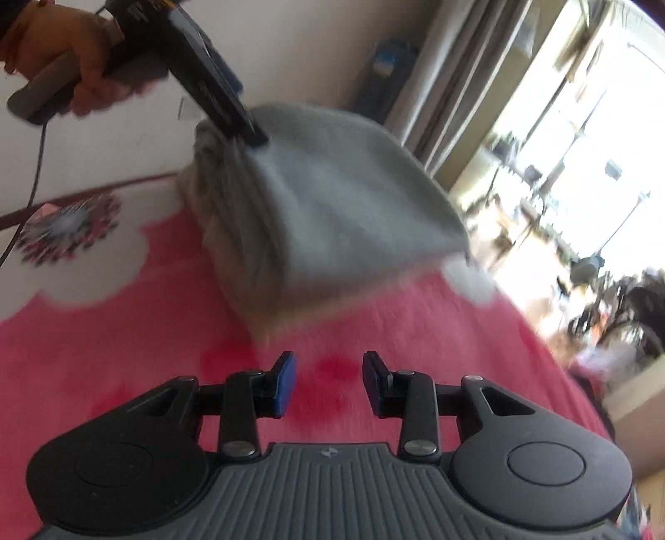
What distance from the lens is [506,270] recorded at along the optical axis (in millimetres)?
1645

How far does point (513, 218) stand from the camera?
222.9 centimetres

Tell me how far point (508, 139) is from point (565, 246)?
4.245 ft

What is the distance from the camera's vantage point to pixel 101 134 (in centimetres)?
74.8

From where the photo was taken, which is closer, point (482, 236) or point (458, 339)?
point (458, 339)

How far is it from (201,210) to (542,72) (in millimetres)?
2005

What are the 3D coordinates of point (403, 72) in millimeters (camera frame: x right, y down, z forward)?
(287, -862, 1010)

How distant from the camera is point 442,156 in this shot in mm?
1303

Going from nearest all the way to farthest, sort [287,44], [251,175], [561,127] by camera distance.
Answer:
1. [251,175]
2. [287,44]
3. [561,127]

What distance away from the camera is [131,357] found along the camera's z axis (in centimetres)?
18.1

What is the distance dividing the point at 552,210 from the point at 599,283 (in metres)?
0.598

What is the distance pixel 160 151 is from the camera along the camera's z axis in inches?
37.73

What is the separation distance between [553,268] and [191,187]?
2588 mm

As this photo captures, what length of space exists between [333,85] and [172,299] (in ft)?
4.213

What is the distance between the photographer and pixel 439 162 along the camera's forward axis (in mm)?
1334

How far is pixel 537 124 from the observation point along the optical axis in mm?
1626

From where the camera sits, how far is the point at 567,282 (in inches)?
62.74

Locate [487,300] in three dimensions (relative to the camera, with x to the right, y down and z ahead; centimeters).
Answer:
(20.6, 1.8, 37.7)

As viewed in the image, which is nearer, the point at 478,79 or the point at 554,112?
the point at 478,79

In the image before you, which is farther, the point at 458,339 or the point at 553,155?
the point at 553,155

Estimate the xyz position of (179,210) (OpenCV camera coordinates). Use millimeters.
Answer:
(-159, -80, 289)

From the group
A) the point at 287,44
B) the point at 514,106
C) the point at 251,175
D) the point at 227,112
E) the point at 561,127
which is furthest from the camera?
the point at 561,127

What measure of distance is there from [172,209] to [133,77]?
0.597ft
